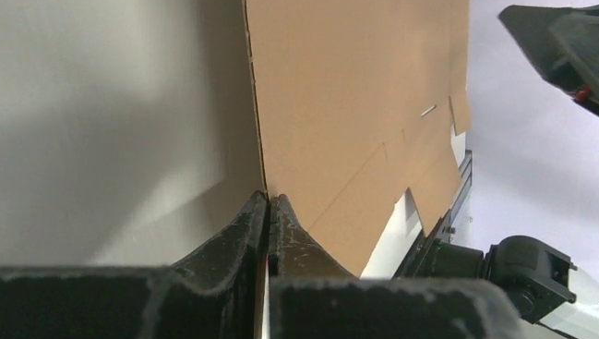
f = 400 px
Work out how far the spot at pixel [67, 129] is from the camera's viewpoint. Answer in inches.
approximately 5.0 in

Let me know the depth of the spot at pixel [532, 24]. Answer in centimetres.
approximately 33.5 cm

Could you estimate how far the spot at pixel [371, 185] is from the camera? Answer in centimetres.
approximately 34.0 cm

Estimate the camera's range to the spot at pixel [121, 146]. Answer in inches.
approximately 5.7 in

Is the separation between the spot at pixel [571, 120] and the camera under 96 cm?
yep

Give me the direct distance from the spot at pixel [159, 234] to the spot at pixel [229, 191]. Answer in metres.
approximately 0.042 m

